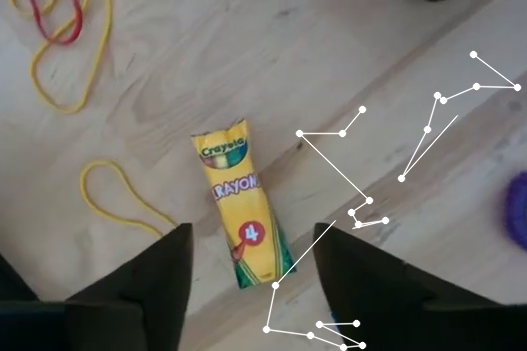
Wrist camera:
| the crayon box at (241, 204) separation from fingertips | 70 mm. |
